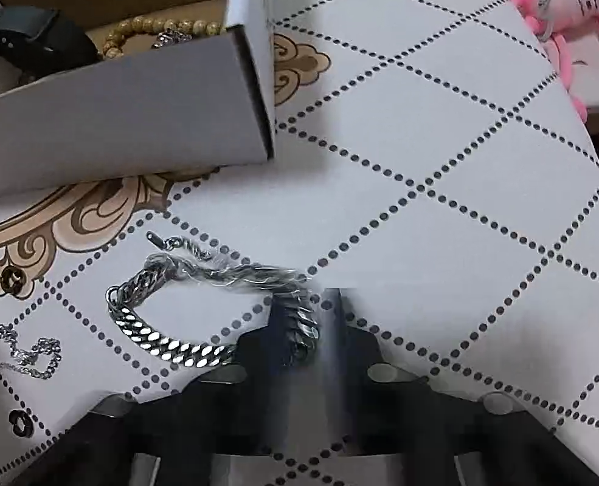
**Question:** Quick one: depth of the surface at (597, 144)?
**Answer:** 57.6 centimeters.

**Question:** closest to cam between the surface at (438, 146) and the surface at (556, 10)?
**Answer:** The surface at (438, 146).

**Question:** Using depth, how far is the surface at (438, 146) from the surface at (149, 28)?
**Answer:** 16.4 centimeters.

